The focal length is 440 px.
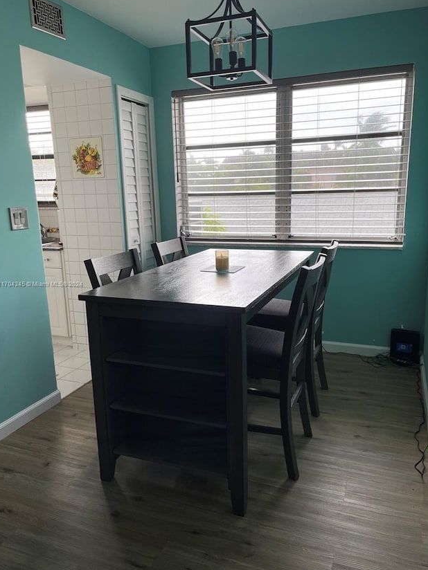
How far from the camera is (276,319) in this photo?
278 cm

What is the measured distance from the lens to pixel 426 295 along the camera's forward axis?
3.30 m

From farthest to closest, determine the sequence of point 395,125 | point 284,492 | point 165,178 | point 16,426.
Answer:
1. point 165,178
2. point 395,125
3. point 16,426
4. point 284,492

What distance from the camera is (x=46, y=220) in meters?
4.72

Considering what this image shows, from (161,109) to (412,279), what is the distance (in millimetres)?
2580

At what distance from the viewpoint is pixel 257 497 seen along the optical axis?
1977 mm

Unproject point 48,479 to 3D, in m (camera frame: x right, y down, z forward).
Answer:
(-0.80, 0.95, 2.14)

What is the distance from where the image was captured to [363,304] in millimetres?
3596

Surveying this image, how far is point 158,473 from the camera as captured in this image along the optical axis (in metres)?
2.16

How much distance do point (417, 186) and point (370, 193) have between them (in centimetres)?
34

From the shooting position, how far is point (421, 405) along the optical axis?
276 cm

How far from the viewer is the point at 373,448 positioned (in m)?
2.32

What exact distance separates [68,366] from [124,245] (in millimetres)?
1094

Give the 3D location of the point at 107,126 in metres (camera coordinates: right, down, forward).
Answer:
(-0.84, -1.25, 3.48)

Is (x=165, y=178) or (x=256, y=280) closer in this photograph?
(x=256, y=280)

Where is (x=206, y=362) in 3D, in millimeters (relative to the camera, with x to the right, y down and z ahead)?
(-31, 332, 1877)

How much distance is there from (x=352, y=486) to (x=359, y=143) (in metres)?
2.50

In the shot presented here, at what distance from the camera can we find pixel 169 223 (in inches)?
163

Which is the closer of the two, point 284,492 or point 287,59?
point 284,492

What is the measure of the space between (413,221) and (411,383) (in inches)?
47.7

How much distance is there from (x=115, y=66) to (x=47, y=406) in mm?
2569

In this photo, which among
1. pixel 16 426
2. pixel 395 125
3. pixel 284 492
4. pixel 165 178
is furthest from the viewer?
pixel 165 178

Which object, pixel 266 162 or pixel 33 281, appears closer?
pixel 33 281
